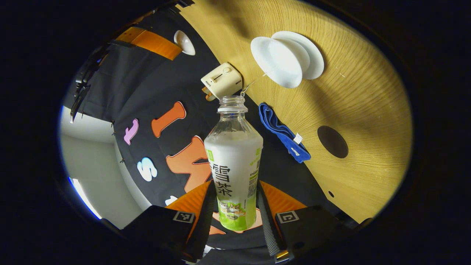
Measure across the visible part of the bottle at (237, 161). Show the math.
Physical size ≈ 4.3 cm
Edges: (211, 167), (260, 157)
Size in pixels = sqrt((260 - 211)^2 + (167 - 157)^2) = 50 px
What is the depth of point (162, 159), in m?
0.65
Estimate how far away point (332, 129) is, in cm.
16.9
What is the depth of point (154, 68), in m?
0.57
